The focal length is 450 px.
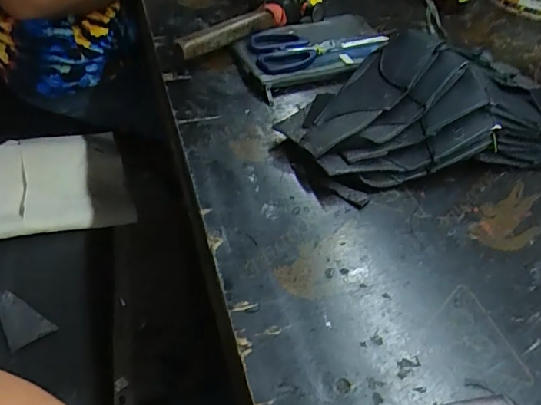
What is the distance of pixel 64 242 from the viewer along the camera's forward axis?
25.74 inches

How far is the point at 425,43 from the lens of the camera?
0.482 m

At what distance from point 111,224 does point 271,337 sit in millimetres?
418

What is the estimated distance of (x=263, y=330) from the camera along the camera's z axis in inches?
14.02

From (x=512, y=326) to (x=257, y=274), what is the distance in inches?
8.51

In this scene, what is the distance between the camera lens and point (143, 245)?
126.9cm

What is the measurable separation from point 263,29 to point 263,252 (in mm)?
326

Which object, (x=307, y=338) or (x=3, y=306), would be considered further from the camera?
(x=3, y=306)

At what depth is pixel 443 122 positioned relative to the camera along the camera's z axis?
453 millimetres

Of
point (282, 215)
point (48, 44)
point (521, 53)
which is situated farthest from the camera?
point (48, 44)

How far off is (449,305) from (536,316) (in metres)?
0.074

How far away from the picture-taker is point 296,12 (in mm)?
610

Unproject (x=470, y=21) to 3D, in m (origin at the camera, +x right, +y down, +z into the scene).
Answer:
(0.299, -0.271, 0.678)

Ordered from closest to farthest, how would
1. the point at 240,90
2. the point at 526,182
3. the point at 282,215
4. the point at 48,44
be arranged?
the point at 282,215
the point at 526,182
the point at 240,90
the point at 48,44

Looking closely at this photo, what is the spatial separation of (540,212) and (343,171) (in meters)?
0.205

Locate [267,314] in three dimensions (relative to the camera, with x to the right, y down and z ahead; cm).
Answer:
(-0.3, 9.0, 36.6)

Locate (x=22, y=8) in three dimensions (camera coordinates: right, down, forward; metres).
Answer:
(-0.358, -0.280, 0.656)

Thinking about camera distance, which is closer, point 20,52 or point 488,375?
point 488,375

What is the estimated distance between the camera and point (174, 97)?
549mm

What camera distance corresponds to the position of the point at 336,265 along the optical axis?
400 millimetres

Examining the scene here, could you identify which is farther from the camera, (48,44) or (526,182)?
(48,44)

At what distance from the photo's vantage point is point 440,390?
0.337 meters

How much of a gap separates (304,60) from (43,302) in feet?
1.518
